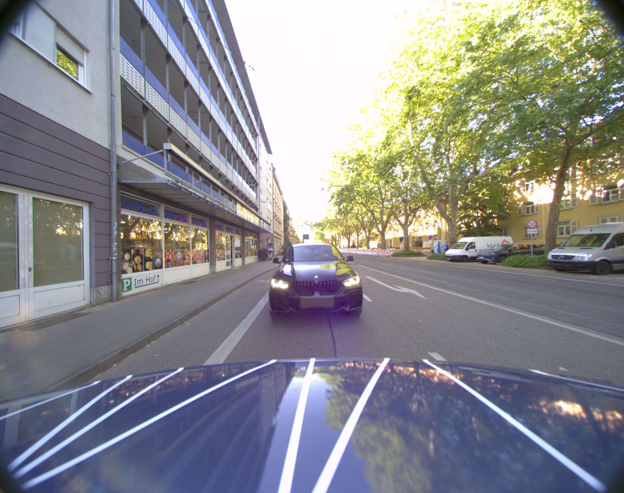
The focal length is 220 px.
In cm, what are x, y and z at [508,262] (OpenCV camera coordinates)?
(1391, 99, 1562)

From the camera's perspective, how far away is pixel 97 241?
5315mm

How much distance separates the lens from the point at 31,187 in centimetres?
403

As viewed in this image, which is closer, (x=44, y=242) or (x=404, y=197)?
(x=44, y=242)

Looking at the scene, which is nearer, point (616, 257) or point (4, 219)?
point (4, 219)

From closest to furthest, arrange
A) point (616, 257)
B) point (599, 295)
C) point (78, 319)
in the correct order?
point (78, 319) → point (599, 295) → point (616, 257)

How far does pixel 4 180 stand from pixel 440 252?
109 feet

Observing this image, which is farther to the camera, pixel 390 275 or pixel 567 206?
pixel 567 206

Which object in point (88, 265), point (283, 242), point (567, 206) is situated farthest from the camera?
point (283, 242)

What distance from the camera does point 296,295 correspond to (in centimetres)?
430

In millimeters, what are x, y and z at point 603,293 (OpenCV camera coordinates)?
(9322, 1414, 7025)

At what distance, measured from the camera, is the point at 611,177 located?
19884 mm

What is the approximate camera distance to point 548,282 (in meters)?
9.16

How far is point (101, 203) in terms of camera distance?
541cm

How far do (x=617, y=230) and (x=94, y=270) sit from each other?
21135mm

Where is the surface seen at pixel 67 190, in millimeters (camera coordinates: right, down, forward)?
(-5182, -1220, 4611)

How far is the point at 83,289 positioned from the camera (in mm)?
5057

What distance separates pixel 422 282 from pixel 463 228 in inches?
1094

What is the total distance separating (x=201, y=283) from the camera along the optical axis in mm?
9652

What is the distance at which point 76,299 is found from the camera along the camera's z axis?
4914mm

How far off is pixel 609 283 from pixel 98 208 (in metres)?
18.7

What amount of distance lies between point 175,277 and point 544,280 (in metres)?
15.5

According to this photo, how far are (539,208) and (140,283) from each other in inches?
1488
